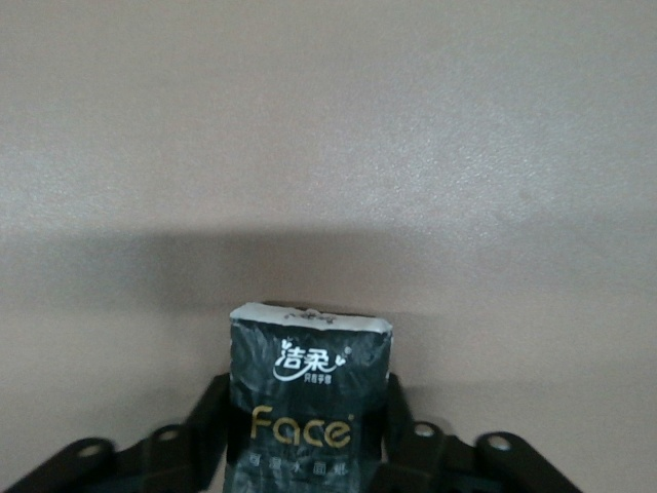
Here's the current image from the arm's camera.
Q1. Where in the image do you see a black packet, and how far from the camera (in cm)? (Use N/A if it's out of view.)
A1. <308, 401>, 12 cm

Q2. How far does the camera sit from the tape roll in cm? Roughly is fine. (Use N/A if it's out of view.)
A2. N/A

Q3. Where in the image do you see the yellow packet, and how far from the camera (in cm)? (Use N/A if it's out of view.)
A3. N/A

